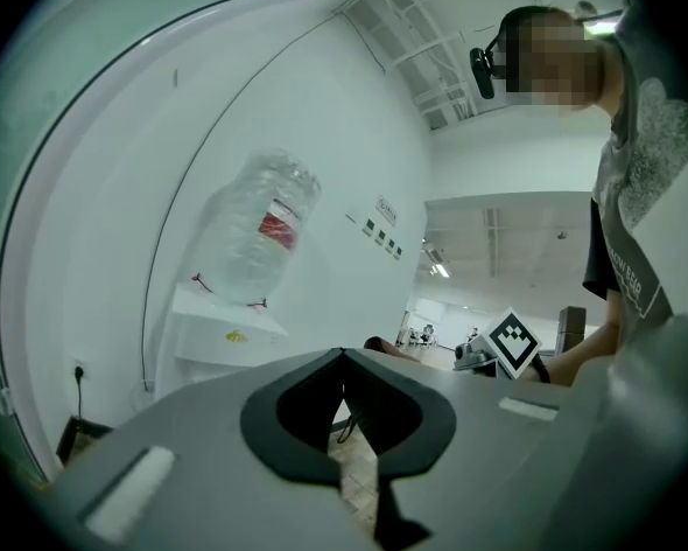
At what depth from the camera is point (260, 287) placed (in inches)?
17.41

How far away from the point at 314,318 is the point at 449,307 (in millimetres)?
6136

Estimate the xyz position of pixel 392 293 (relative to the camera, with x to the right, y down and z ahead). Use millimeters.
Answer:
(370, 141, 1322)

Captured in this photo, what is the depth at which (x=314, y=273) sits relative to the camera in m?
0.833

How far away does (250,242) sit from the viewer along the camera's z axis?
38.9 centimetres

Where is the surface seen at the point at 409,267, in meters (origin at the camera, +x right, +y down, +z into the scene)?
(0.570, -0.063, 1.470)

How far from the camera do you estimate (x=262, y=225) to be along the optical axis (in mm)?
404

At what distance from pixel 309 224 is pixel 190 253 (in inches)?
19.50

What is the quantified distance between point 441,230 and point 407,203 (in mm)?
2914

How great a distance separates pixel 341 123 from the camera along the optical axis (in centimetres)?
80.2

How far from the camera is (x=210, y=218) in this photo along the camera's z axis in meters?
0.504

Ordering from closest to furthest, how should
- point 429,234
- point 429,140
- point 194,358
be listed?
point 194,358, point 429,140, point 429,234

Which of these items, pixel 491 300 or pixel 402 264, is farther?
pixel 491 300

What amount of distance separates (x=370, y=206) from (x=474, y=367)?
102.4 cm

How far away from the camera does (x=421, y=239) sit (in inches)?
62.29

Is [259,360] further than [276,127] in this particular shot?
No

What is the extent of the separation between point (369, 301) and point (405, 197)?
34.90 inches

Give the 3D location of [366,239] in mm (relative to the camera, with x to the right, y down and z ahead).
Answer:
(139, -218, 1054)

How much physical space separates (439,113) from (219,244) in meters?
2.659

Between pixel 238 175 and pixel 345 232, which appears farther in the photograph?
pixel 345 232

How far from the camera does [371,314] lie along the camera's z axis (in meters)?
1.179

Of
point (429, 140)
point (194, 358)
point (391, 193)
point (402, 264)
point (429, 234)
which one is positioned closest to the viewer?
point (194, 358)

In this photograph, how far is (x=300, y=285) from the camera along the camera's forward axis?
0.790 metres
